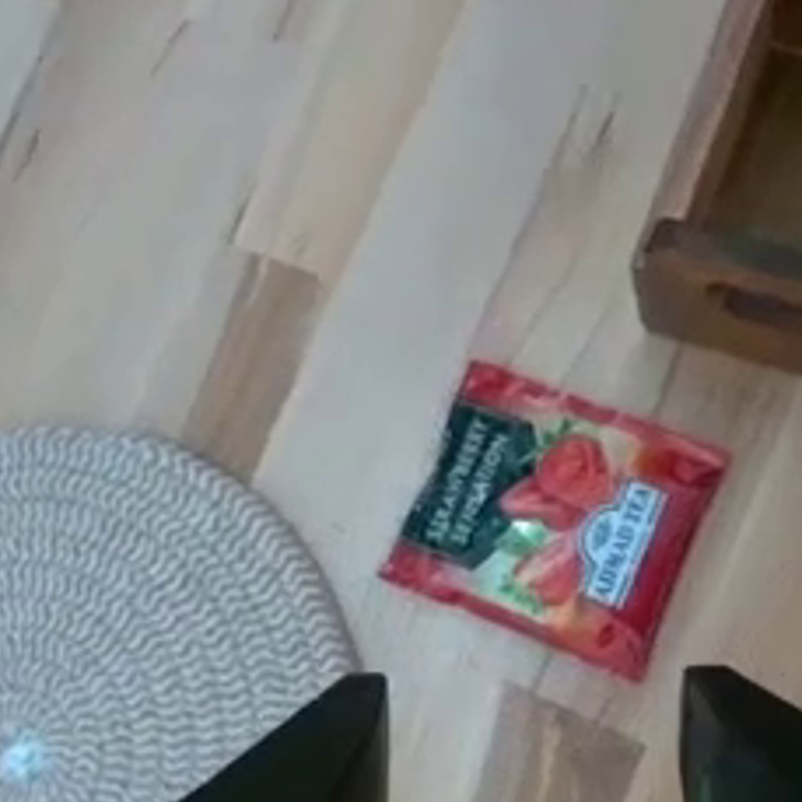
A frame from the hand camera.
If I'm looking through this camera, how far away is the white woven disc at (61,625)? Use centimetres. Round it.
33 cm

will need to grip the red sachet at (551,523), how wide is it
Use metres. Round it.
0.07 m

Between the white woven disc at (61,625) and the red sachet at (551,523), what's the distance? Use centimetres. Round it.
14 cm

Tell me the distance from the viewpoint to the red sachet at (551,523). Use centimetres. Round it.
30 cm

